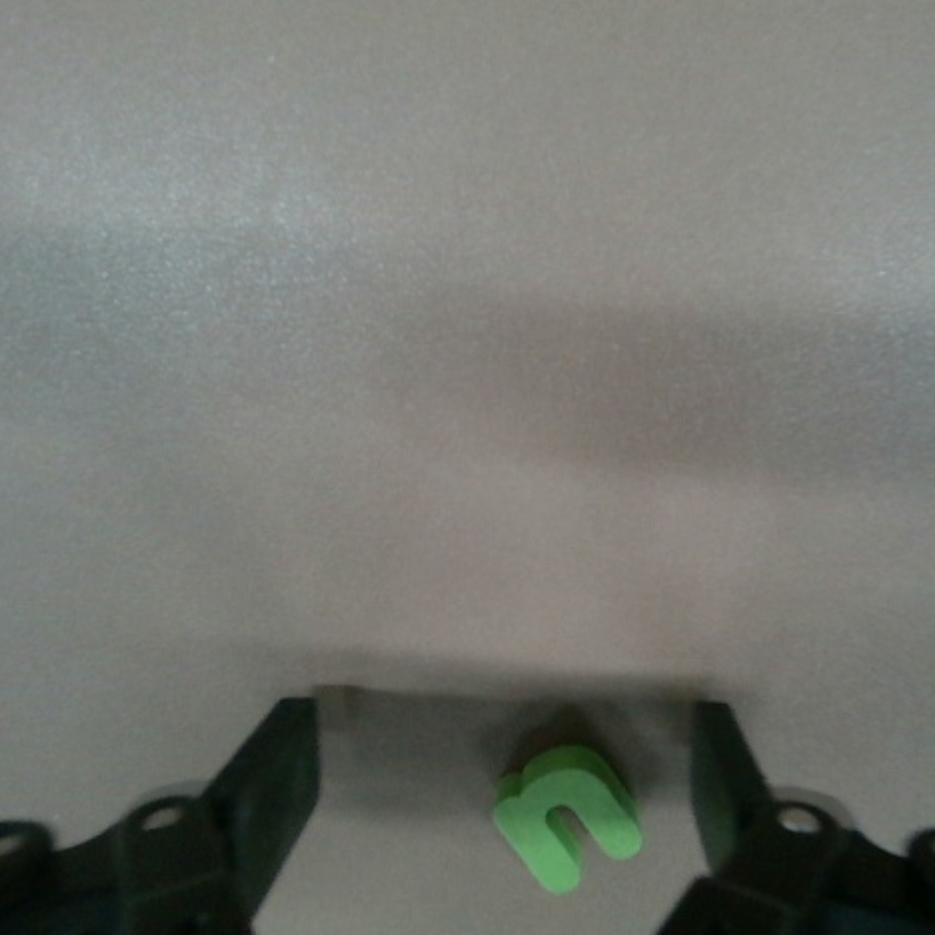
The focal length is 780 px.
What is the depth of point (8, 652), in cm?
15.5
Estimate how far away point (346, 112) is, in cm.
13.3
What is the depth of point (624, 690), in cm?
15.1
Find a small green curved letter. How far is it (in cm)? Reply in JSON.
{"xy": [570, 776], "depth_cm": 14.6}
